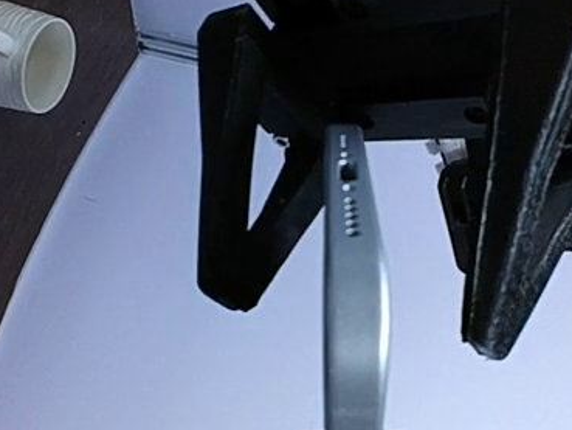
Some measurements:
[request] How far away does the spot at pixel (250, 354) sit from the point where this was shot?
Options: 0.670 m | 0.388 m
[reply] 0.670 m
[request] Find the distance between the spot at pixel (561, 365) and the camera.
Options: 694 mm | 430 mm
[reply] 694 mm
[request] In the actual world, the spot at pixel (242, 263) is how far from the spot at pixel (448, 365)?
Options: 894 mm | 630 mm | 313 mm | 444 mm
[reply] 630 mm
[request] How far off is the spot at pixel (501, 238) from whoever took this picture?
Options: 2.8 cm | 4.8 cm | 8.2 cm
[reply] 8.2 cm
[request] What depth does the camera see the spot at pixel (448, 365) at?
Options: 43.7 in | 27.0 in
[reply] 27.0 in
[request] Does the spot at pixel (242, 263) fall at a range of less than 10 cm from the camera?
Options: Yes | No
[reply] No
